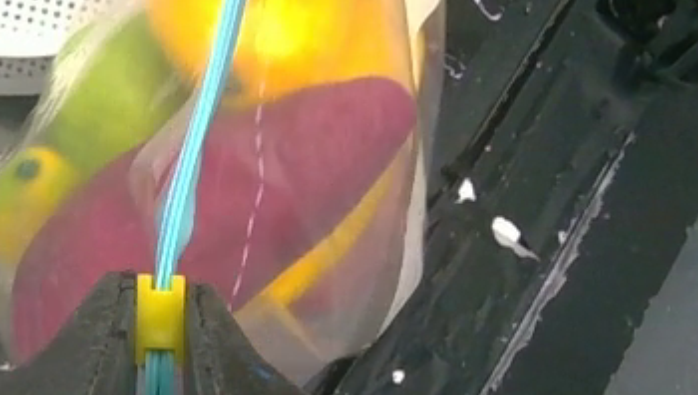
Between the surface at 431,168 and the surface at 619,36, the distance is 132 mm.
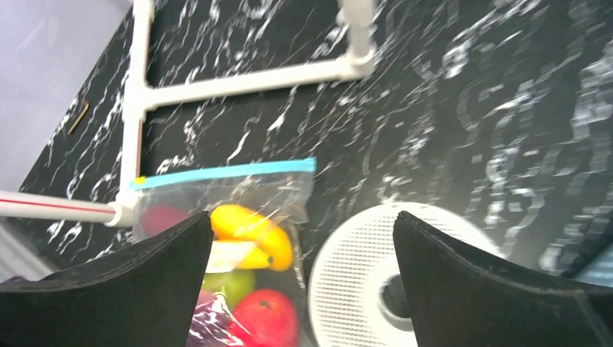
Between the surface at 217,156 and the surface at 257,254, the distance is 184 mm.
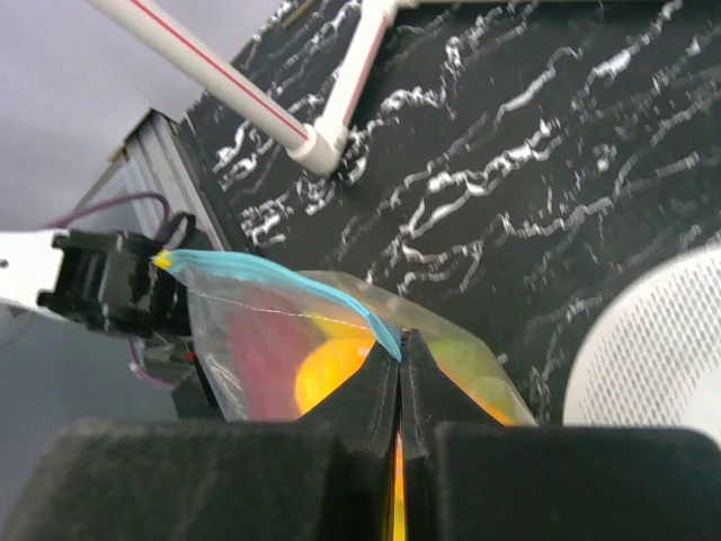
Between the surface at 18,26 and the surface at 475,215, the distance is 524 mm.
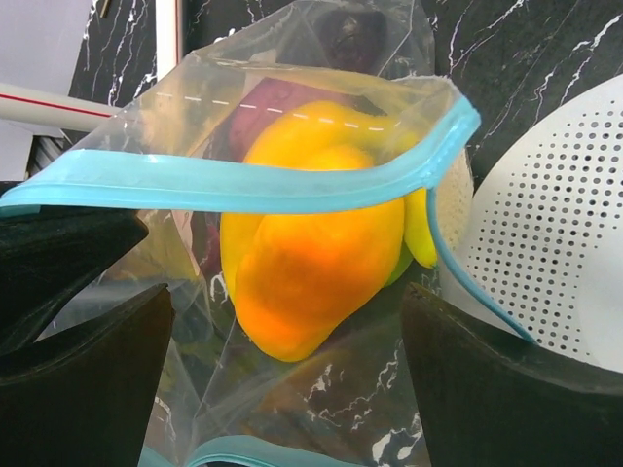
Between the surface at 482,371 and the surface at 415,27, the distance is 265 mm.
